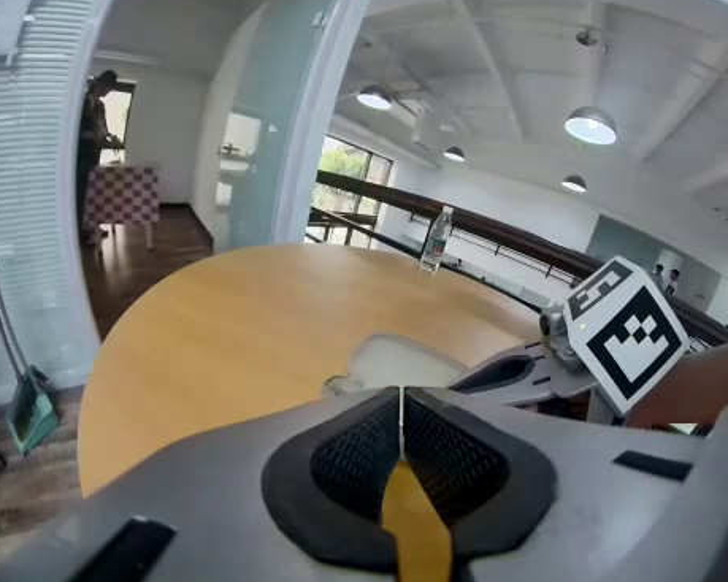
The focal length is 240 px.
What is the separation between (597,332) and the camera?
101mm

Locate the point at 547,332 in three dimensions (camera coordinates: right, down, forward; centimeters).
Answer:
(15.1, 3.8, 16.4)

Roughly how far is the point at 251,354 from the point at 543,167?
6.28m

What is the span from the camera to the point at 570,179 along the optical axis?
126.25 inches

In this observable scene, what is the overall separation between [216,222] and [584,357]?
7.119 feet

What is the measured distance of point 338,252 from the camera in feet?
2.45

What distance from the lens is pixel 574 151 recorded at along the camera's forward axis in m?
3.48

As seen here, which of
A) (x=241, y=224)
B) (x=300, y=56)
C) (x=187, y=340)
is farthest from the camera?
(x=241, y=224)

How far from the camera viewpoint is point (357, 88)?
3.56 meters

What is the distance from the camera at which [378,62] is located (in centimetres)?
302.0

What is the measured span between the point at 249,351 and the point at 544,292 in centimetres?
635.2

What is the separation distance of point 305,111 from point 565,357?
1.28 m

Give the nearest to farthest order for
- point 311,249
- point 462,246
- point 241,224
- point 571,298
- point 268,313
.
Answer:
1. point 571,298
2. point 268,313
3. point 311,249
4. point 241,224
5. point 462,246

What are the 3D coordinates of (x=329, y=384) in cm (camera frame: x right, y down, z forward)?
(-3.8, 9.8, 24.8)

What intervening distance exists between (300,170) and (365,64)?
153.01 inches

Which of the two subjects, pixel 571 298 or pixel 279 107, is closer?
pixel 571 298

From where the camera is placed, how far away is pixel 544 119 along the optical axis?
3.15 meters

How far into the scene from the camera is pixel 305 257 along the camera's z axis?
2.114ft

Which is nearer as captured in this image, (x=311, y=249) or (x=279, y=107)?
(x=311, y=249)

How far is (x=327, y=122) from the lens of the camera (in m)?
1.05

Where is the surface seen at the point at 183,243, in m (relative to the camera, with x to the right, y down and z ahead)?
(-1.844, -0.441, 2.165)

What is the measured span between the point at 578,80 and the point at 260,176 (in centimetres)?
429.3

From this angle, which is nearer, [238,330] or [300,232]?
[238,330]
